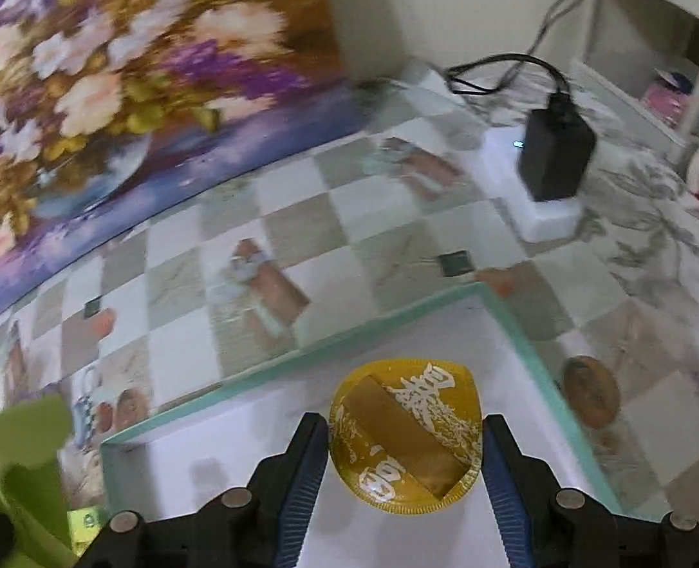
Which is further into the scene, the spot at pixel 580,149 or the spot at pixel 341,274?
the spot at pixel 341,274
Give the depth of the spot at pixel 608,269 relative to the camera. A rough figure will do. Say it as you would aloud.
twenty-seven centimetres
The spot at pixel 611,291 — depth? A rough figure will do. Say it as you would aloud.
twenty-six centimetres
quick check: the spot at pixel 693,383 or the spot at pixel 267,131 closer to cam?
the spot at pixel 693,383
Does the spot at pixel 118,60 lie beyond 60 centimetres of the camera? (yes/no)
no
